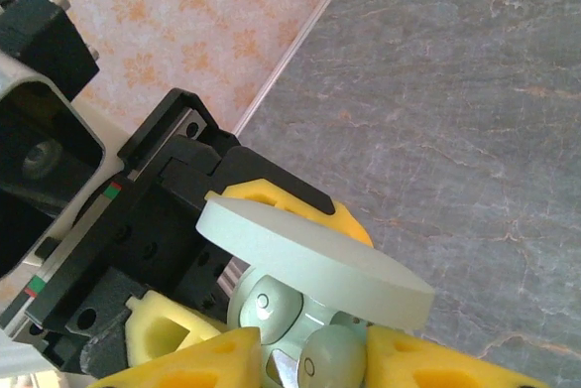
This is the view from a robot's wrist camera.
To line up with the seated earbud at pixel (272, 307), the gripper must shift left.
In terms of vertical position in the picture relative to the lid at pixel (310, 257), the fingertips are further down.
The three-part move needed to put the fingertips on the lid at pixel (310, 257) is 0 centimeters to the left, 3 centimeters up and 1 centimeter back.
